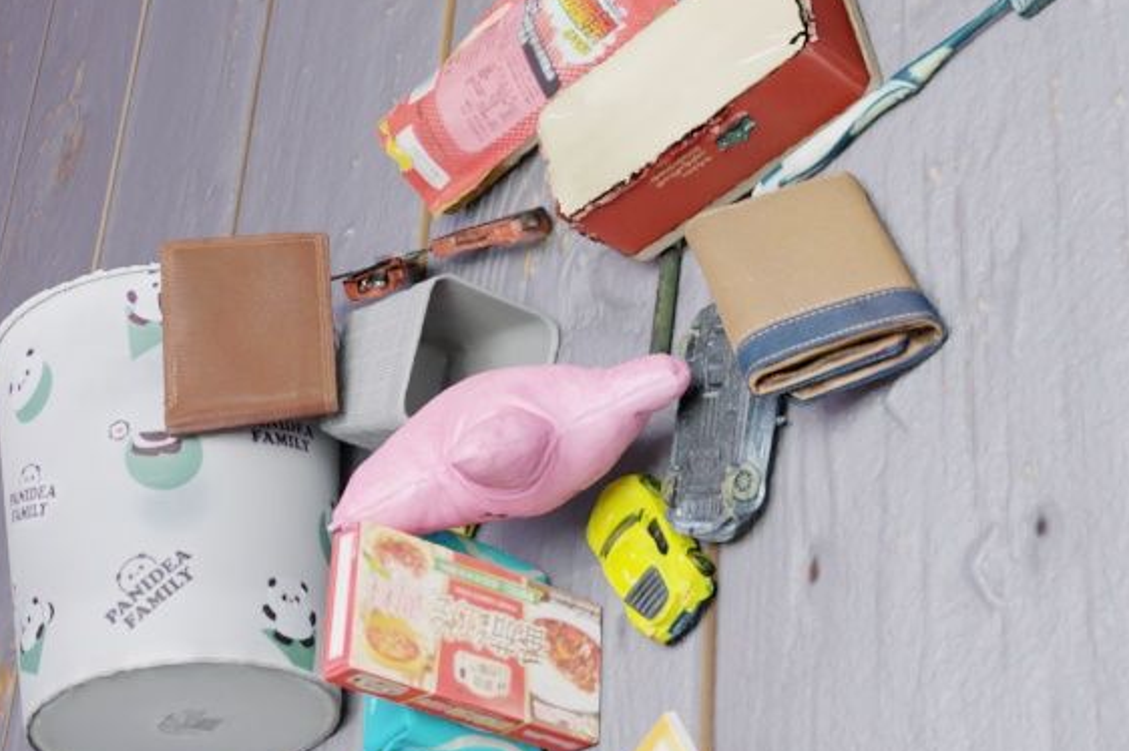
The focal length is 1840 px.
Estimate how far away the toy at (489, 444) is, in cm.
91.6
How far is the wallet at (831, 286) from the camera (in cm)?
84.0
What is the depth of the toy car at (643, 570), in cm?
90.5
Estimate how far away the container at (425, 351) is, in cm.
106.2
